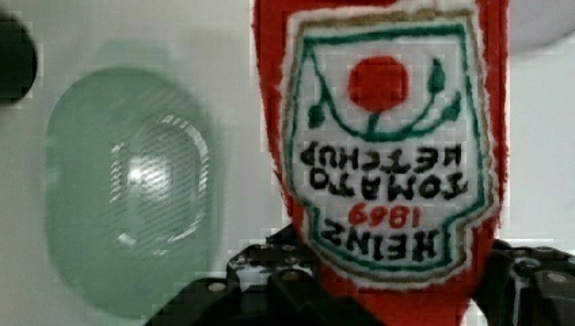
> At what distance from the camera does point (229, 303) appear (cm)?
9.9
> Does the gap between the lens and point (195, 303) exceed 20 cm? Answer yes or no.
no
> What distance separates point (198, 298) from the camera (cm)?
10.0
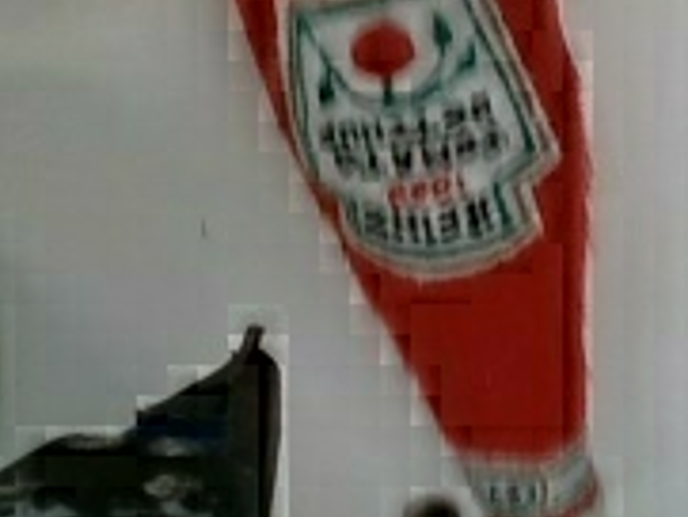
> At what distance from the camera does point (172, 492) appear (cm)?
11.6
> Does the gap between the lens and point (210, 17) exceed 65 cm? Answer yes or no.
no
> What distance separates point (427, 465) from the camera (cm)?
32.1
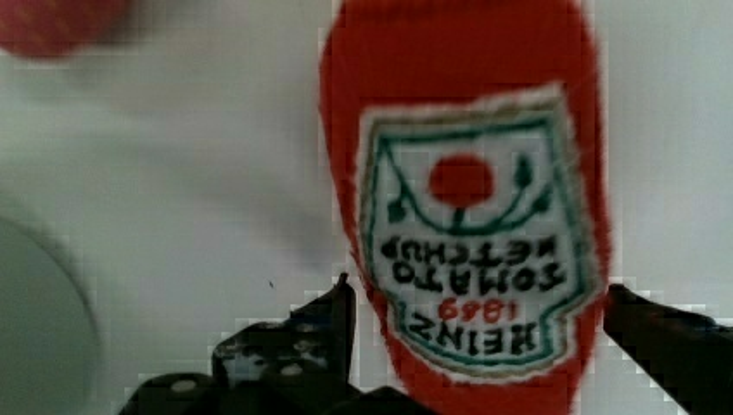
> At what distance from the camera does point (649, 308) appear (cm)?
14.8
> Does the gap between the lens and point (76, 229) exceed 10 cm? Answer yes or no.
yes
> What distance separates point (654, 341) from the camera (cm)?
14.3
